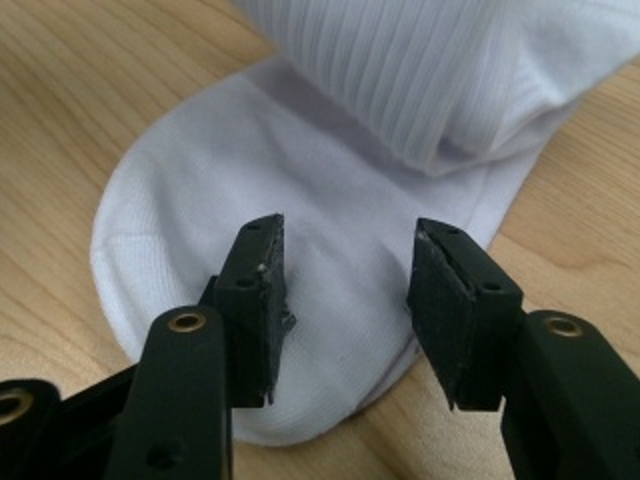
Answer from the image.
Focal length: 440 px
the spot at pixel (537, 87) camera distance (centimetres) = 10.7
more distant: the spot at pixel (573, 277) or the spot at pixel (511, 323) = spot at pixel (573, 277)
depth reading for the spot at pixel (217, 209) (centimetres) = 11.1
the spot at pixel (59, 263) distance from viewpoint (centimetres) = 11.4
3D dist the spot at pixel (295, 327) to the spot at pixel (217, 209) (centimetres) = 3.7
